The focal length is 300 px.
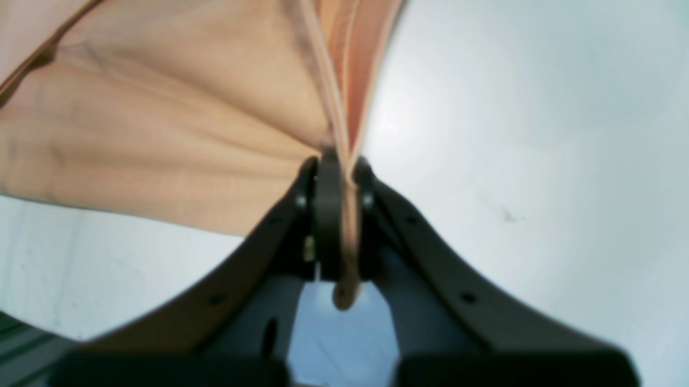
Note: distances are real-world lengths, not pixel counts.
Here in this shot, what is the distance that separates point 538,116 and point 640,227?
76 mm

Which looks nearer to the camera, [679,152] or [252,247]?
[252,247]

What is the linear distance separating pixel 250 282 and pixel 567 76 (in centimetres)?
16.1

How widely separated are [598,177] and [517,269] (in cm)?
5.8

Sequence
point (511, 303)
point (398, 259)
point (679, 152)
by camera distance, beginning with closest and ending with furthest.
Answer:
point (511, 303) < point (398, 259) < point (679, 152)

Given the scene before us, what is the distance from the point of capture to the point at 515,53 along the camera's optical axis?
13.6cm

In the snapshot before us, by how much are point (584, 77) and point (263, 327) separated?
0.168 metres

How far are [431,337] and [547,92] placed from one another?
13.1 centimetres

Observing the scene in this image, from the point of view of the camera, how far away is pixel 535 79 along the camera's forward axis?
0.137 metres

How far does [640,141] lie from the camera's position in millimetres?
137

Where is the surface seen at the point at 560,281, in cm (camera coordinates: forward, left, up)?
(15.0, -11.0, -4.5)

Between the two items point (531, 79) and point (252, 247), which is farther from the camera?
point (531, 79)

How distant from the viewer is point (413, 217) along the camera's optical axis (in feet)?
0.281

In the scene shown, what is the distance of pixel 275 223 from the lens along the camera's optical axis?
0.276 ft

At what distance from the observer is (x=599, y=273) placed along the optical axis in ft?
0.486

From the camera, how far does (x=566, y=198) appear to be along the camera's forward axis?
0.473 feet

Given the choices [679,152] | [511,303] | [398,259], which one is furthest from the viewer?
[679,152]

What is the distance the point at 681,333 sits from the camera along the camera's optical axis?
0.483ft

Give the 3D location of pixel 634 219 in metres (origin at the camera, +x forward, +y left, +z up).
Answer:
(0.143, -0.142, -0.013)

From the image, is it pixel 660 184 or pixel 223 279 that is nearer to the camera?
pixel 223 279

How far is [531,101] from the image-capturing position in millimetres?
138

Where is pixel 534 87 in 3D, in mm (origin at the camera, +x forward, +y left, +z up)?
(137, -89, 50)
